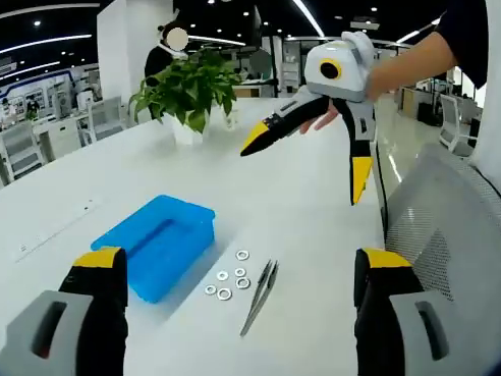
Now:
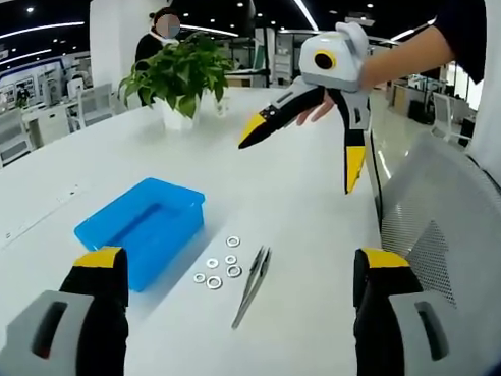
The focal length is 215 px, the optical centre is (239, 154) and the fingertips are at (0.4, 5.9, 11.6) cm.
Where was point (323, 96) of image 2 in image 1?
[327, 105]
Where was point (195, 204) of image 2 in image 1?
[205, 220]
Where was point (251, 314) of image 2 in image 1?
[258, 323]
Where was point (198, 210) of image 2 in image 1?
[208, 226]
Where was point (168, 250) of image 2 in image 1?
[181, 264]
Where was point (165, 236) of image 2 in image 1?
[178, 252]
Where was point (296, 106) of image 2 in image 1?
[300, 115]
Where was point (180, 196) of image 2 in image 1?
[192, 212]
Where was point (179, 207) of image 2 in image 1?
[191, 223]
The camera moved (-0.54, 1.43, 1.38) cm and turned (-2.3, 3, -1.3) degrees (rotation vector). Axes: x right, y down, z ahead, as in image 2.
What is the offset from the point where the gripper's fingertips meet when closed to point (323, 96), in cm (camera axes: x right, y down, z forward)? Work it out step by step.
Same point in image 1: (327, 105)
Lens distortion: too large to triangulate
Depth by eye ≈ 26.3 cm
Right of the camera ≈ 11.1 cm
Down from the camera ≈ -7.7 cm
Offset = (right, down, depth) - fingertips = (11.1, -7.7, 26.3) - (0.4, 5.9, 11.6) = (10.7, -13.6, 14.7) cm
Between the fingers? no
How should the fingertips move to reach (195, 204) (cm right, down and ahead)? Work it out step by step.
Same point in image 1: (205, 220)
Lens distortion: small
Without the rotation = (205, 220) rotated by (2.3, -3, 1.3) degrees = (192, 210)
Disparity in y = 210 - 204 = 6 px, too small to triangulate
Depth by eye ≈ 28.3 cm
Right of the camera ≈ -6.1 cm
Down from the camera ≈ 6.8 cm
Offset = (right, down, depth) - fingertips = (-6.1, 6.8, 28.3) - (0.4, 5.9, 11.6) = (-6.5, 0.9, 16.7) cm
Between the fingers? no
